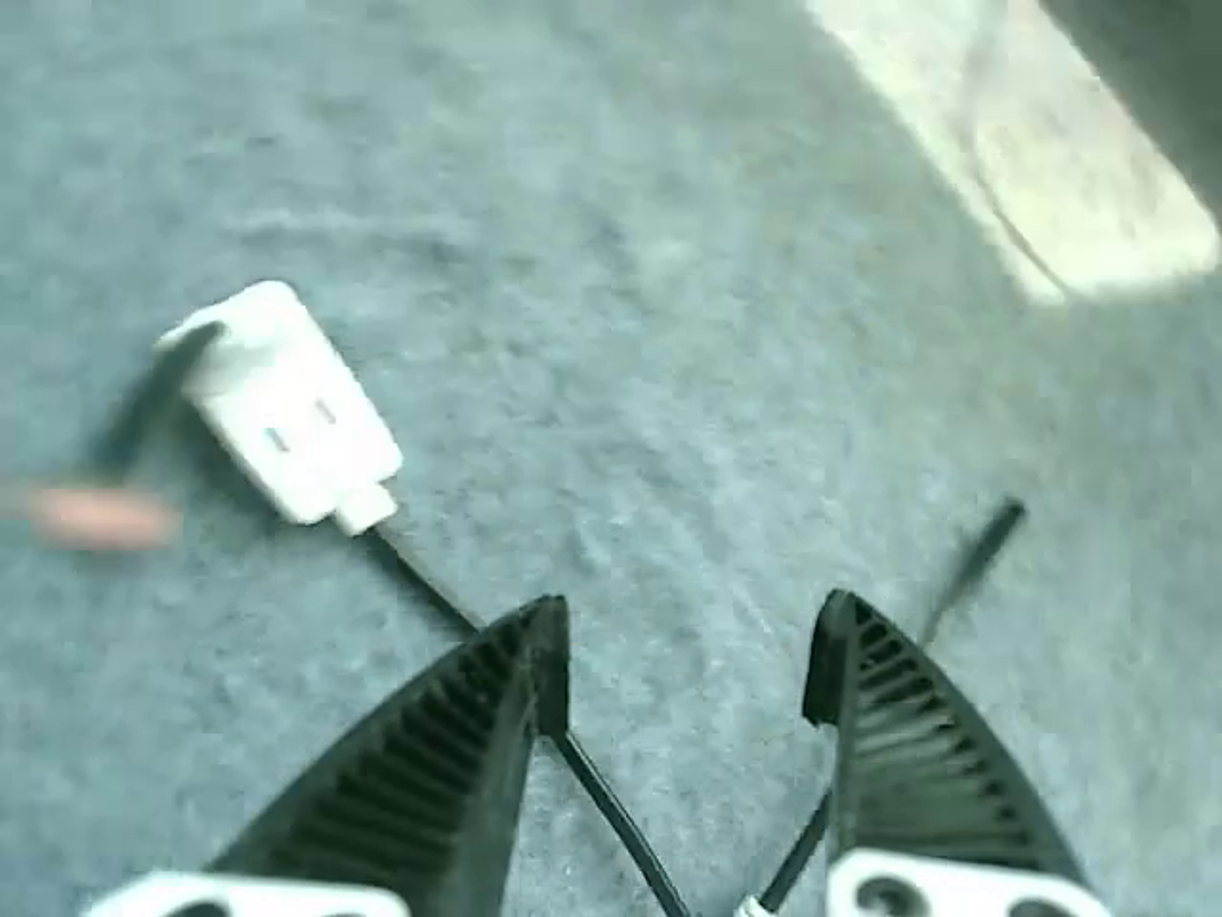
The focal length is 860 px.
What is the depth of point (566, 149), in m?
0.22
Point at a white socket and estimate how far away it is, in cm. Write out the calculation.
Position in the image: (287, 405)
Edge pixels: (212, 305), (371, 526)
Size in the image = √((371 − 212)² + (526 − 305)²) = 272 px
Real size ≈ 5.9 cm
Depth = focal length × real size ÷ size in the image = 860 × 5.9 ÷ 272 = 18.7 cm
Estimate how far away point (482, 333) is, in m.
0.21
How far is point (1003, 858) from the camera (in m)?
0.08
